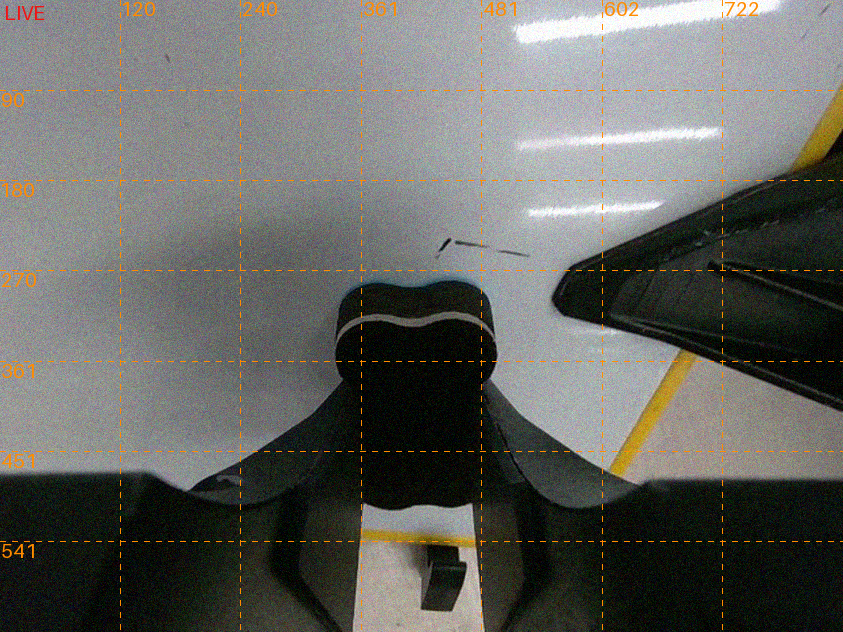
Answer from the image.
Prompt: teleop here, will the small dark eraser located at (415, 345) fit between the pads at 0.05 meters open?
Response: yes

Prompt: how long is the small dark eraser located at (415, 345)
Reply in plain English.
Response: In the real world, the longest dimension of the small dark eraser located at (415, 345) is about 0.039 meters.

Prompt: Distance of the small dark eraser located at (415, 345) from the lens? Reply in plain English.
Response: The depth of the small dark eraser located at (415, 345) is 0.126 meters.

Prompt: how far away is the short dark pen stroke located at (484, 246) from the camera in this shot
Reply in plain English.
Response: The distance between the lens and the short dark pen stroke located at (484, 246) is 0.124 meters.

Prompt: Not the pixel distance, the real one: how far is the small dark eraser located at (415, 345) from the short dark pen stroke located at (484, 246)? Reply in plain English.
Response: The small dark eraser located at (415, 345) and the short dark pen stroke located at (484, 246) sit about 0.029 meters from each other.

